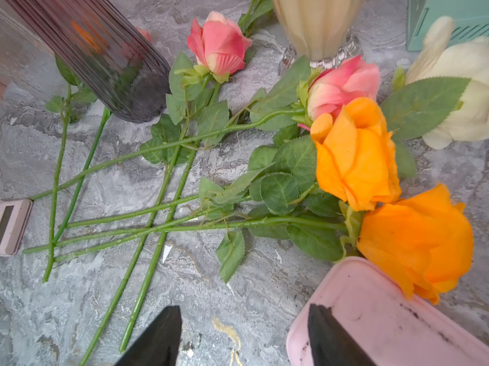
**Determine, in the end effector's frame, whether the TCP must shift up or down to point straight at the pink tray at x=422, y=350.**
down

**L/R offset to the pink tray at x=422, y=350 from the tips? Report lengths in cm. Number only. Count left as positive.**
-10.8

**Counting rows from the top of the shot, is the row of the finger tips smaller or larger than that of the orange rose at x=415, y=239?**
larger

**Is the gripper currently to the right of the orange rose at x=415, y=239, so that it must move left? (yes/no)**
no

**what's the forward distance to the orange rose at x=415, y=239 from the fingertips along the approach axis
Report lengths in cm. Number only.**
4.2

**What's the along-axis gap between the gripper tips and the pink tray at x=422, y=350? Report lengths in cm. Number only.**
1.8

